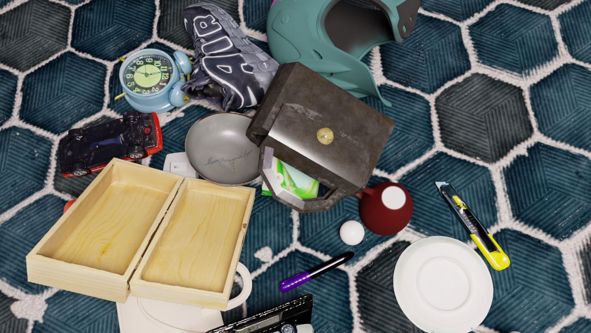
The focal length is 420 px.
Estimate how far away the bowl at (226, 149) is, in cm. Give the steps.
Edges: (185, 149), (259, 149)
Real size parallel to the image plane ~ 12.8 cm
Apparent size = 259 - 185 = 74 px
Distance from the camera = focal length * real size / apparent size = 420 * 12.8 / 74 = 72.6 cm
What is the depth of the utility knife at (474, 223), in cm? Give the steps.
Edges: (438, 181), (505, 268)
Real size parallel to the image plane ~ 18.1 cm
Apparent size = sqrt((505 - 438)**2 + (268 - 181)**2) = 110 px
Distance from the camera = focal length * real size / apparent size = 420 * 18.1 / 110 = 69.1 cm
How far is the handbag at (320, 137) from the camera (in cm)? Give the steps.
Edges: (255, 112), (370, 176)
Real size parallel to the image plane ~ 19.6 cm
Apparent size = sqrt((370 - 255)**2 + (176 - 112)**2) = 132 px
Distance from the camera = focal length * real size / apparent size = 420 * 19.6 / 132 = 62.4 cm
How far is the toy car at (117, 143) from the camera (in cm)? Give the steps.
Edges: (58, 158), (160, 128)
Real size parallel to the image plane ~ 18.9 cm
Apparent size = sqrt((160 - 58)**2 + (158 - 128)**2) = 106 px
Distance from the camera = focal length * real size / apparent size = 420 * 18.9 / 106 = 74.9 cm
